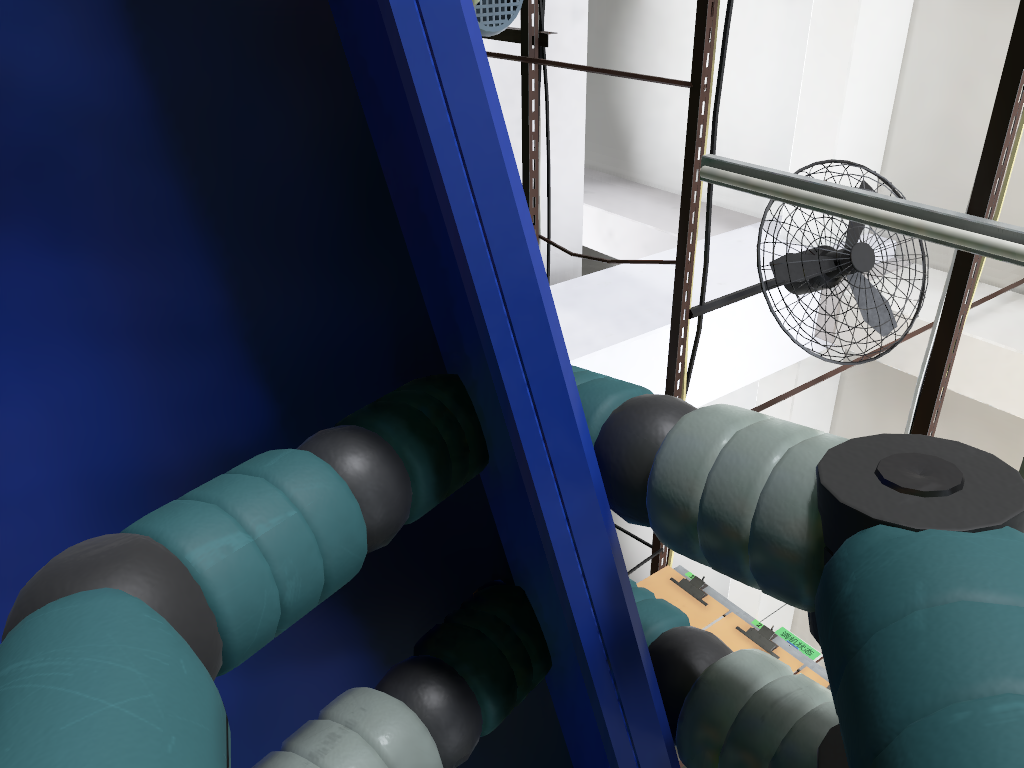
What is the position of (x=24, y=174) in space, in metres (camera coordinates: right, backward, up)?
(-0.062, -0.106, 0.027)

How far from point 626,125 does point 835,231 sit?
7.137 ft

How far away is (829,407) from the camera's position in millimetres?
5542

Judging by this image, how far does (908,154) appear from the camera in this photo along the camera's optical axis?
4664mm

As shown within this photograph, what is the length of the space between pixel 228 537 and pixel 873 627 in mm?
58

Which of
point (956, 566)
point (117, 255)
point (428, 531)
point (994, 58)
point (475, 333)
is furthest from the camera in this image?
point (994, 58)

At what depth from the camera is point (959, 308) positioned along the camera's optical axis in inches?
76.35

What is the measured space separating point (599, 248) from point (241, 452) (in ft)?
19.62

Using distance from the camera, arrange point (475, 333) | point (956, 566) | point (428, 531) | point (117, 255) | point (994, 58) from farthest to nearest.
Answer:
1. point (994, 58)
2. point (428, 531)
3. point (117, 255)
4. point (475, 333)
5. point (956, 566)

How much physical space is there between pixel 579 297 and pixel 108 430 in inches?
162.45

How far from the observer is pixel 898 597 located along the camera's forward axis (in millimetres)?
62

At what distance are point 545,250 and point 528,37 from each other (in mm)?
1953

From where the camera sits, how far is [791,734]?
9.7 centimetres

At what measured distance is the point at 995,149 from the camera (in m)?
1.77

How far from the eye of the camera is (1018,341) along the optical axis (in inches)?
153.46

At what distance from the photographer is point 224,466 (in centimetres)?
12.1

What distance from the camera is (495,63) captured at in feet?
12.82

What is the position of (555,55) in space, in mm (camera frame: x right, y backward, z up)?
(215, -4093, 1623)

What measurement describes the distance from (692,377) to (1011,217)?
6.253 ft

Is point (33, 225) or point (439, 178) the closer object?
point (439, 178)

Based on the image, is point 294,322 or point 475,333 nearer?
point 475,333

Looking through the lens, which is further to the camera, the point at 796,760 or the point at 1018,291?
the point at 1018,291

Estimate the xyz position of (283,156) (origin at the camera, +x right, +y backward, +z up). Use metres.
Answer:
(-0.031, -0.114, 0.031)
